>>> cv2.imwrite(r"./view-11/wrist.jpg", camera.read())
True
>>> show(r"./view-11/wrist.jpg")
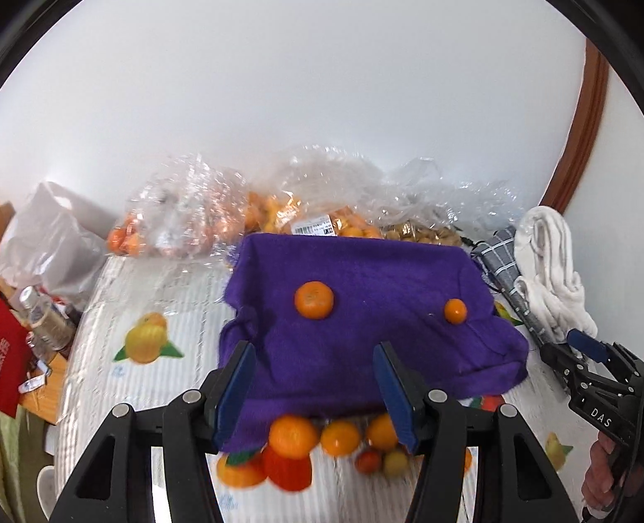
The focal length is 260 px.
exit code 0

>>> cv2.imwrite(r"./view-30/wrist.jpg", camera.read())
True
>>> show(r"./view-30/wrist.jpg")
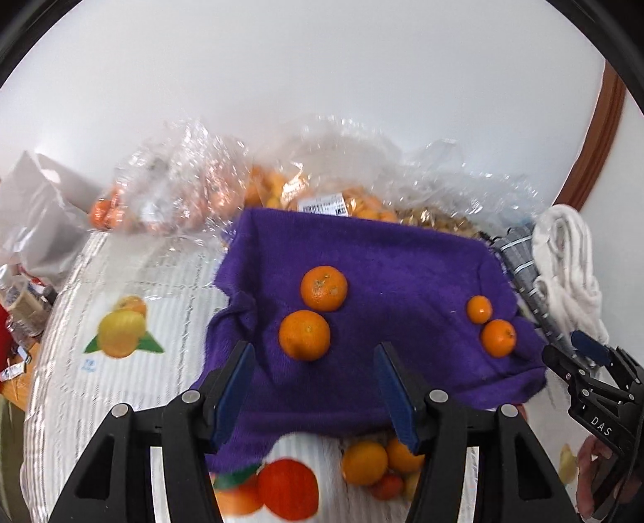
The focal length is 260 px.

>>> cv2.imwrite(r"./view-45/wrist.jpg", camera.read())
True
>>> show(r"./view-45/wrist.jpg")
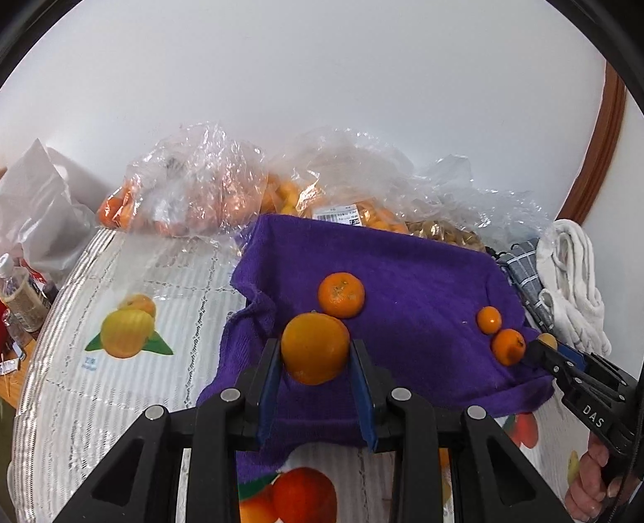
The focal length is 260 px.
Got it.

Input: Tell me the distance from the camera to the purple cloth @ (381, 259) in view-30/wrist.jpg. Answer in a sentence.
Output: The purple cloth @ (381, 259) in view-30/wrist.jpg has a depth from the camera of 29.5 centimetres.
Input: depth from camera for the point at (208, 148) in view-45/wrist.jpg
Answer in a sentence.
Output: The point at (208, 148) in view-45/wrist.jpg is at a depth of 25.0 centimetres.
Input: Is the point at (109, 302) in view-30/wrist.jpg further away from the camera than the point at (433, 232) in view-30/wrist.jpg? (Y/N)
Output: N
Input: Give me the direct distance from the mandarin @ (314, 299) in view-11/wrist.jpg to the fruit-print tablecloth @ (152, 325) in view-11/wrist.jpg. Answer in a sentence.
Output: The direct distance between the mandarin @ (314, 299) in view-11/wrist.jpg and the fruit-print tablecloth @ (152, 325) in view-11/wrist.jpg works out to 18.6 centimetres.
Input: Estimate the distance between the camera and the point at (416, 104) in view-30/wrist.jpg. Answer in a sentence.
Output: The camera sees the point at (416, 104) in view-30/wrist.jpg at a depth of 31.3 centimetres.
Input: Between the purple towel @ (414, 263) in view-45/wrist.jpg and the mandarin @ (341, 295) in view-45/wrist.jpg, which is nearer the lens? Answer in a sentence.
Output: Checking the mandarin @ (341, 295) in view-45/wrist.jpg against the purple towel @ (414, 263) in view-45/wrist.jpg, the one with less depth is the mandarin.
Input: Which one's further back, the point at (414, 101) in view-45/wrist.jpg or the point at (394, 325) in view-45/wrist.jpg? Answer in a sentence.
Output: Of the point at (414, 101) in view-45/wrist.jpg and the point at (394, 325) in view-45/wrist.jpg, the camera is farther from the point at (414, 101) in view-45/wrist.jpg.
